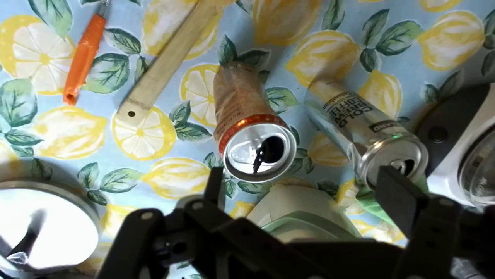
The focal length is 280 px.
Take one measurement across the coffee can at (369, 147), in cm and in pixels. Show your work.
Physical size ≈ 14.9 cm
Opposite edges: (305, 101), (417, 182)
Apparent size = √((417 - 305)² + (182 - 101)²) = 138 px
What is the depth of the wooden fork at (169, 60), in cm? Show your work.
Physical size ≈ 2.4 cm
Opposite edges: (159, 53), (178, 67)
Apparent size = √((178 - 159)² + (67 - 53)²) = 24 px
Distance from the camera = focal length × physical size / apparent size = 280 × 2.4 / 24 = 28.0 cm
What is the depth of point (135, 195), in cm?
38.3
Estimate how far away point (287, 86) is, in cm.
34.3
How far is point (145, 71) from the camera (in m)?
0.307
